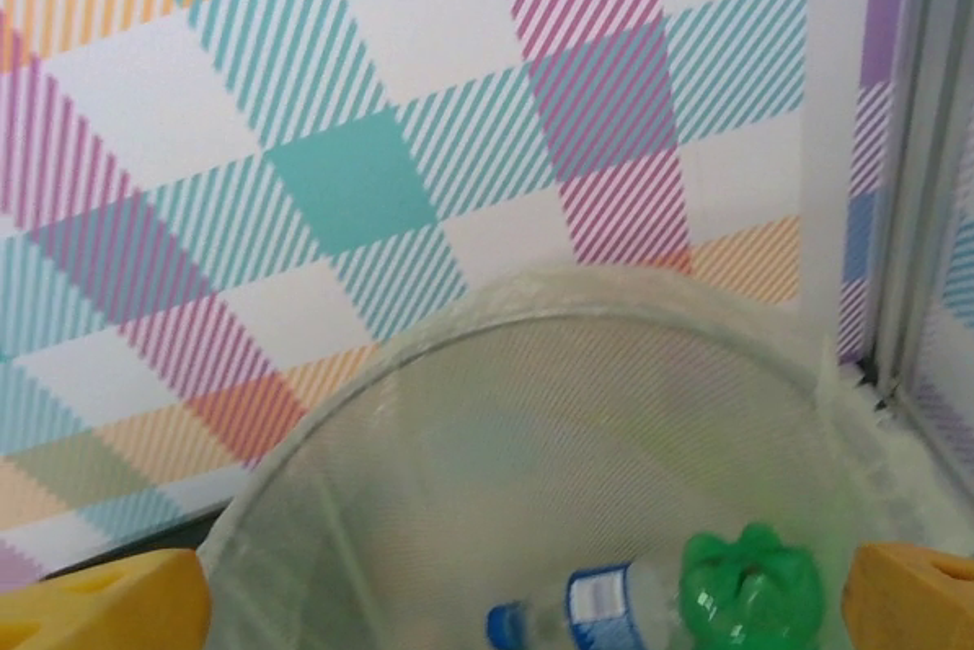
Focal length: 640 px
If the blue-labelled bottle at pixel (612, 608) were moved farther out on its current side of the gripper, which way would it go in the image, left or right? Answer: right
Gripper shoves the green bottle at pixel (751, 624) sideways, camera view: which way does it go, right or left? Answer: right
